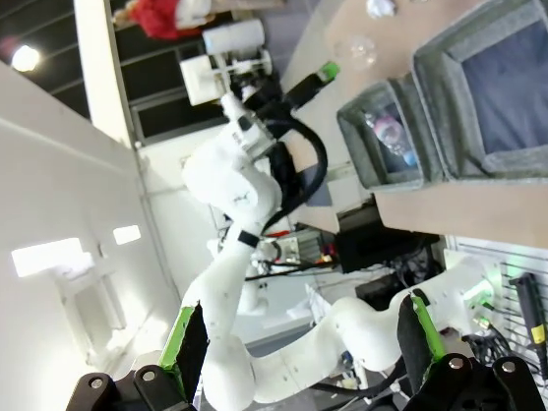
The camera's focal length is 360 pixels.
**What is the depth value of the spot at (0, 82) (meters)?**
1.87 metres

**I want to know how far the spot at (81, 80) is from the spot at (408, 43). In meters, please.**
6.19 metres

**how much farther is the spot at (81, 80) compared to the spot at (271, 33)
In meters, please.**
0.82 metres

